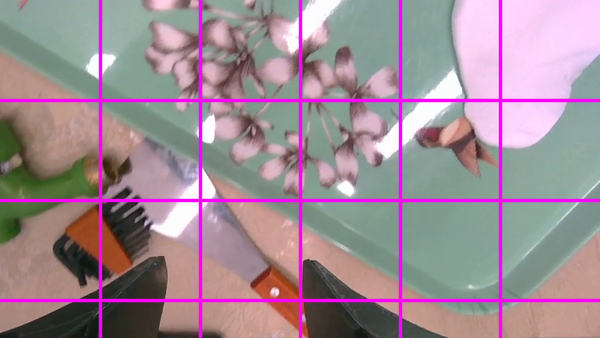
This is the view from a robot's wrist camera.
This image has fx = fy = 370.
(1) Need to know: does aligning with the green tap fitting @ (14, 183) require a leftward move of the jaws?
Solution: Yes
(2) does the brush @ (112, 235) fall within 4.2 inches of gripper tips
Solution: No
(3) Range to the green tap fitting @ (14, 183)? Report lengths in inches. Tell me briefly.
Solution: Along the camera's viewing axis, the green tap fitting @ (14, 183) is 9.2 inches out.
